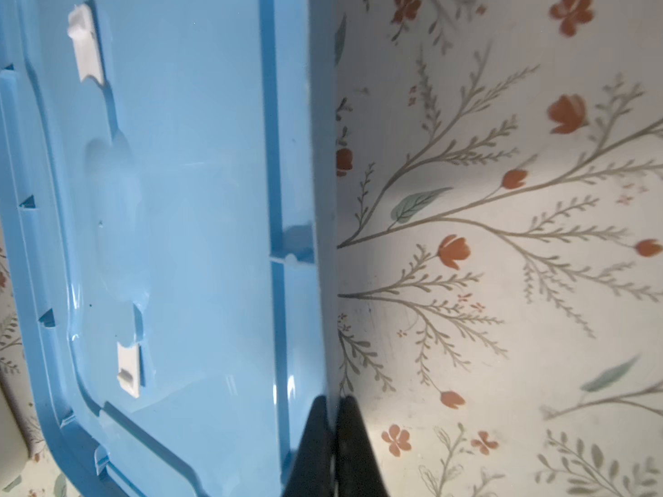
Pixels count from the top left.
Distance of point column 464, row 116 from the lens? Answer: Close to 14.3 cm.
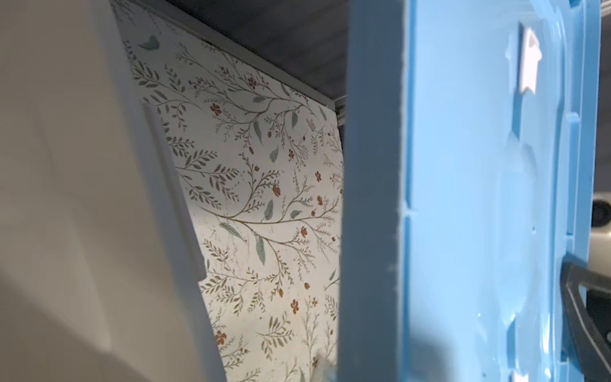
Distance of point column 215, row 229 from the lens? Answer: Close to 42.7 cm.
